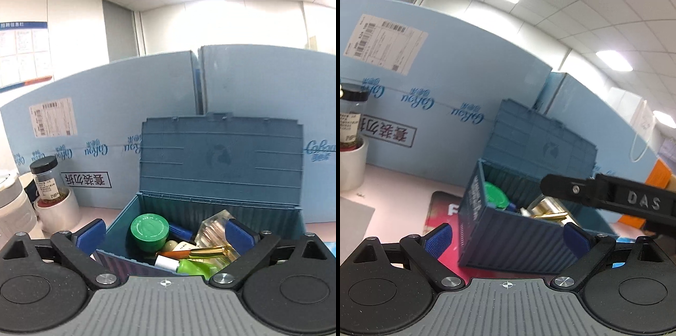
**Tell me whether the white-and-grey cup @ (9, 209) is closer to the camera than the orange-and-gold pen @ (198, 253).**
No

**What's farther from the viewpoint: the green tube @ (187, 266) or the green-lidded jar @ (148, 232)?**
green-lidded jar

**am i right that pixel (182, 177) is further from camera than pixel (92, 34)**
No

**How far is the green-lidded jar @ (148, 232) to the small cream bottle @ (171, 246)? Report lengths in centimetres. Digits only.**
3.6

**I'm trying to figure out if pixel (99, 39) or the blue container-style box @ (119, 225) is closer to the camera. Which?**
blue container-style box @ (119, 225)

